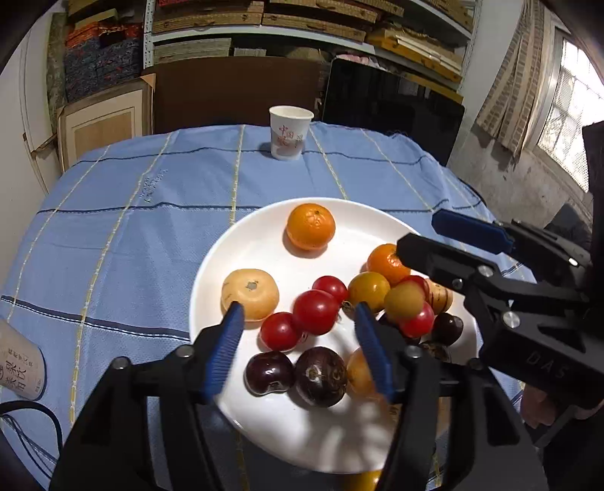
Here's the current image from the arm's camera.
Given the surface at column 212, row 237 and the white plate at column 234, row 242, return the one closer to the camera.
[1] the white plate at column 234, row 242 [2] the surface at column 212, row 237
[1] the white plate at column 234, row 242

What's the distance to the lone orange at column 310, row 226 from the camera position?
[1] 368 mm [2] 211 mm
[2] 211 mm

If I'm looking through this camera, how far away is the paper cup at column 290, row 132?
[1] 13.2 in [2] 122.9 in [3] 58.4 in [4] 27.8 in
[1] 13.2 in

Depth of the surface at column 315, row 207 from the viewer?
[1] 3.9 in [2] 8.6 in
[2] 8.6 in

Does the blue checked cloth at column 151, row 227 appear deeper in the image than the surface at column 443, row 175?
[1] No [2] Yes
[1] No

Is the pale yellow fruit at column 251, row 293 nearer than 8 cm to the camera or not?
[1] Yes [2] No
[2] No

